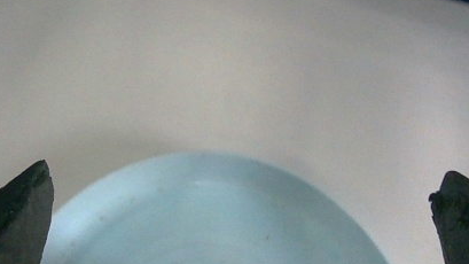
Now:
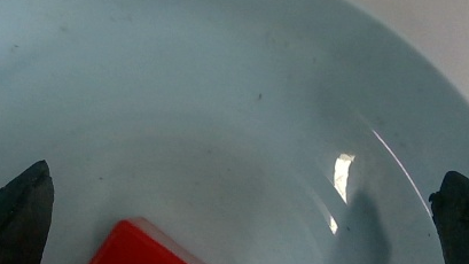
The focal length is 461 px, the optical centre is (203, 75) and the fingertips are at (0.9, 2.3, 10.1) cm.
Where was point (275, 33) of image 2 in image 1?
[277, 201]
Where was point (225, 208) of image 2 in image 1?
out of view
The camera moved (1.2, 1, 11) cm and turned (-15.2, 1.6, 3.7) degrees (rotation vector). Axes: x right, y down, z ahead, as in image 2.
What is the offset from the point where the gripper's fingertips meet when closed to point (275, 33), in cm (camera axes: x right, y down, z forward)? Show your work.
Same point in image 1: (277, 201)
Lens distortion: small
With the camera's turn undone = (277, 201) rotated by (15.2, -1.6, -3.7) degrees = (265, 71)
Parallax in y = 71 − 33 = 38 px
Pixels from centre = 71 − 75 = -4 px
Depth = (focal length × move down − pixels from centre × move ahead) / parallax = (461 × 1 − (-4) × 11) / 38 = (461 − (-44)) / 38 = 505 / 38 = 13.3 cm
Right of the camera = (x − centre x) × depth / focal length = (275 − 203) × 13.3 / 461 = 2.1 cm
Down from the camera = (y − centre y) × depth / focal length = (33 − 75) × 13.3 / 461 = -1.2 cm
From the fingertips = (right, down, depth) − fingertips = (2.1, -1.2, 13.3) − (0.9, 2.3, 10.1) = (1.2, -3.5, 3.2) cm
Would the fingertips close on that exact spot? no
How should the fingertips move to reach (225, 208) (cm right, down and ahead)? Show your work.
Same point in image 1: out of view, so can't triangulate
Estimated depth ≈ 11.8 cm
Right of the camera = (x − centre x) × depth / focal length = (225 − 203) × 11.8 / 461 = 0.6 cm
Down from the camera = (y − centre y) × depth / focal length = (208 − 75) × 11.8 / 461 = 3.4 cm
From the fingertips = (right, down, depth) − fingertips = (0.6, 3.4, 11.8) − (0.9, 2.3, 10.1) = (-0.3, 1.1, 1.7) cm
Would the fingertips close on that exact spot? no
